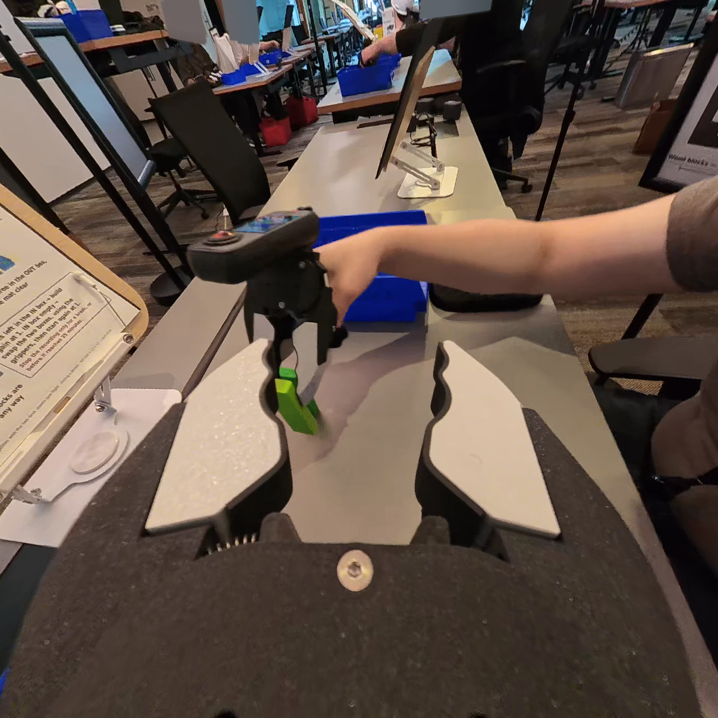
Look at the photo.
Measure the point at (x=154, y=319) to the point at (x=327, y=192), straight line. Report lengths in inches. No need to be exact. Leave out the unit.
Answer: 59
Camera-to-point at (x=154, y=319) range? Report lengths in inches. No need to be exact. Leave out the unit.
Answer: 75
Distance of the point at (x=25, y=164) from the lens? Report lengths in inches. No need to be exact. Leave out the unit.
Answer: 141
